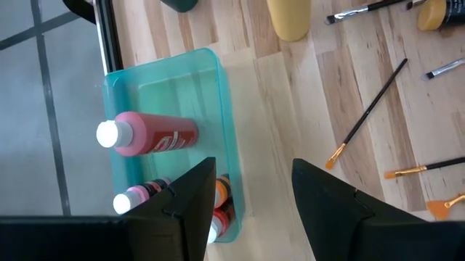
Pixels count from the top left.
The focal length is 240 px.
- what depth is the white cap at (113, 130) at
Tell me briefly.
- 23 cm.
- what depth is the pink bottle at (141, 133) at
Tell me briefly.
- 25 cm.
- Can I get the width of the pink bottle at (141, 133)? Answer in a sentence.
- That'd be about 4 cm.
